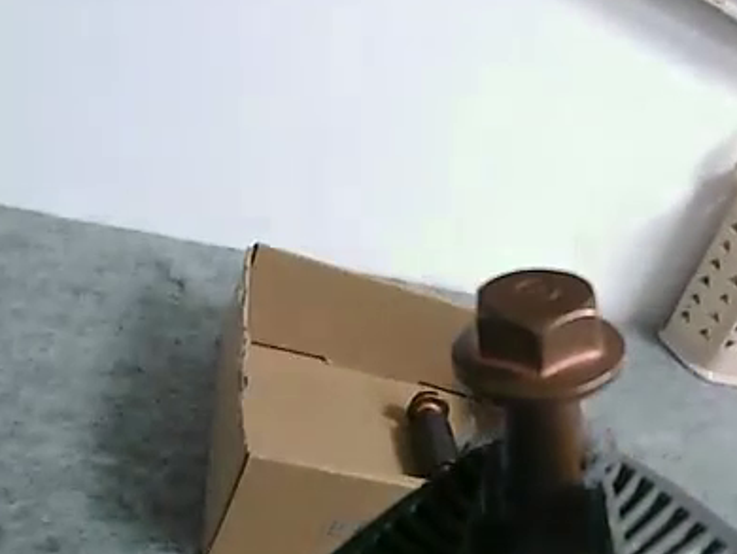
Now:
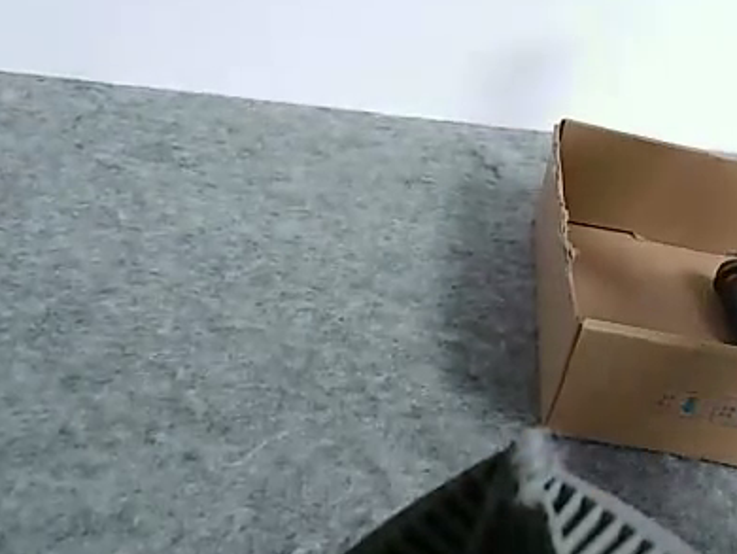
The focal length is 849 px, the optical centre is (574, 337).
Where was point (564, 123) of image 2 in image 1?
[256, 248]
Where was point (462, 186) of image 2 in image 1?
[140, 299]
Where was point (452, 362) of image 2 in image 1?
[104, 487]
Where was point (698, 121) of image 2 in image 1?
[400, 254]
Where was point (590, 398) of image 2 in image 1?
[256, 527]
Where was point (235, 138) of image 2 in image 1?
out of view
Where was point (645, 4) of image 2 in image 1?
[351, 142]
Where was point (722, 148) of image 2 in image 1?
[424, 280]
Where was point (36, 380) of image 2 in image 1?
out of view
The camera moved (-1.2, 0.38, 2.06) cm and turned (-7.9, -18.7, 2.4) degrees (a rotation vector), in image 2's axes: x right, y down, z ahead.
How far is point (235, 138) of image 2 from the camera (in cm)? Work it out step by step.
Match in image 1: out of view, so can't triangulate
Estimated depth ≈ 40.3 cm
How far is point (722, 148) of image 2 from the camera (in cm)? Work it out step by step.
Match in image 1: (424, 280)
Lens distortion: small
Corrected for the turn = (424, 280) rotated by (7.9, 18.7, -2.4) degrees = (699, 161)
Shift in x = 699 − 722 = -23 px
Pixels from centre = 699 − 574 = 125 px
Depth = (focal length × move right − pixels from centre × move ahead) / shift = (849 × (-1.2) − 125 × 2.06) / (-23) = (-1018.8 − 257.5) / (-23) = -1276.3 / (-23) = 55.5 cm
